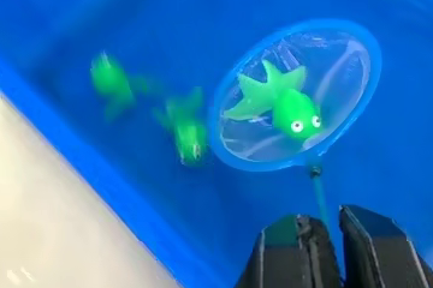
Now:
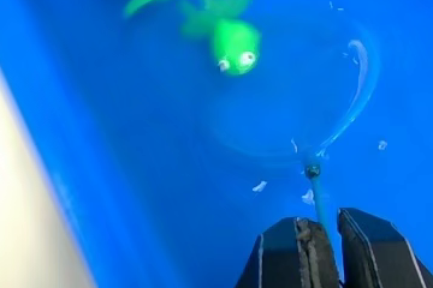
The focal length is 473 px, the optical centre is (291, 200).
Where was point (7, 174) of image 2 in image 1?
[123, 237]
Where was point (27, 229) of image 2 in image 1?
[148, 266]
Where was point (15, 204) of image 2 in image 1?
[135, 254]
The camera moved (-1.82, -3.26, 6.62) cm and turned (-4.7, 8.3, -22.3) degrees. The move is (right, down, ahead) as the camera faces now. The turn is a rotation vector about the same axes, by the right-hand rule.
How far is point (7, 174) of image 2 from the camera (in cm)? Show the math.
Match in image 1: (123, 237)
Lens distortion: small
Corrected for the turn = (123, 237) rotated by (4.7, -8.3, 22.3) degrees = (48, 115)
Disparity in y = 115 - 174 = -59 px
Pixels from centre = 115 - 200 = -85 px
Depth = (focal length * move down - pixels from centre * move ahead) / disparity = (473 * (-3.26) - (-85) * 6.62) / (-59) = (-1541.98 - (-562.7)) / (-59) = -979.28 / (-59) = 16.6 cm
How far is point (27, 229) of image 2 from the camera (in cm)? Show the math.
Match in image 1: (148, 266)
Lens distortion: small
Corrected for the turn = (148, 266) rotated by (4.7, -8.3, 22.3) degrees = (64, 154)
Disparity in y = 154 - 229 = -75 px
Pixels from centre = 154 - 200 = -46 px
Depth = (focal length * move down - pixels from centre * move ahead) / disparity = (473 * (-3.26) - (-46) * 6.62) / (-75) = (-1541.98 - (-304.52)) / (-75) = -1237.46 / (-75) = 16.5 cm
